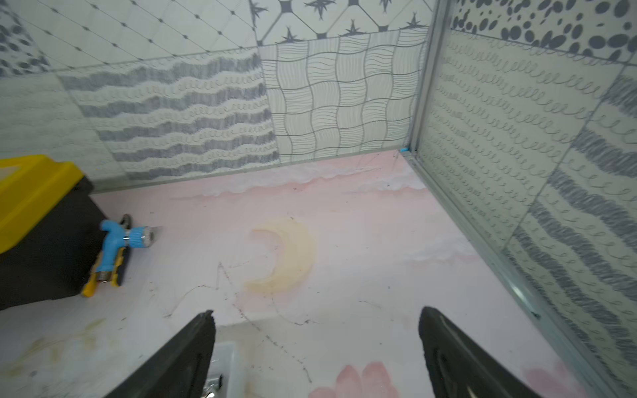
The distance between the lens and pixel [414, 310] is 12.6in.
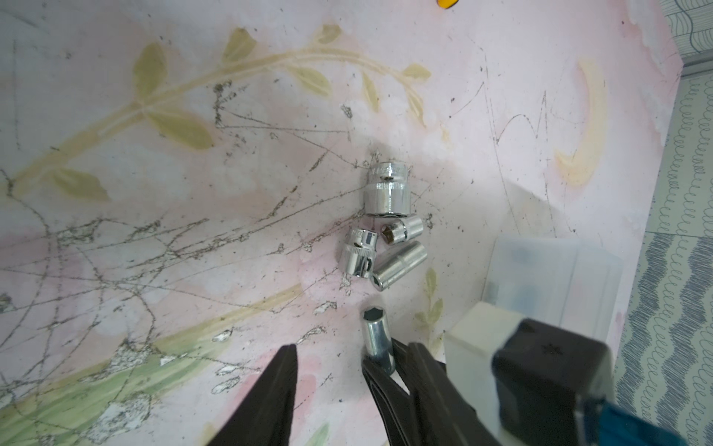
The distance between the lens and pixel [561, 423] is 2.9in.
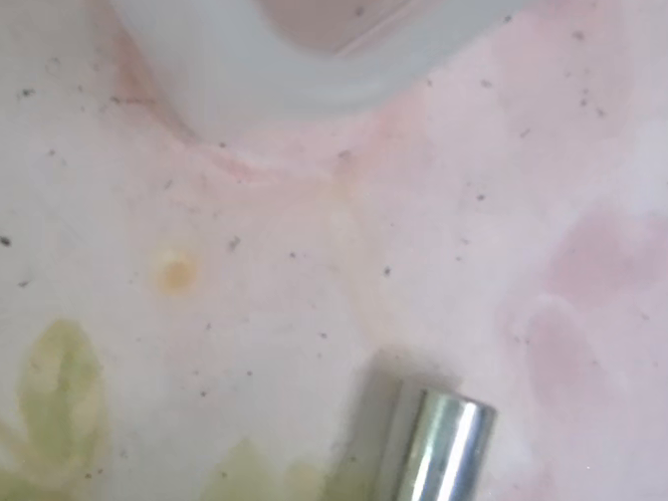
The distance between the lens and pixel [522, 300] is 5.2in.
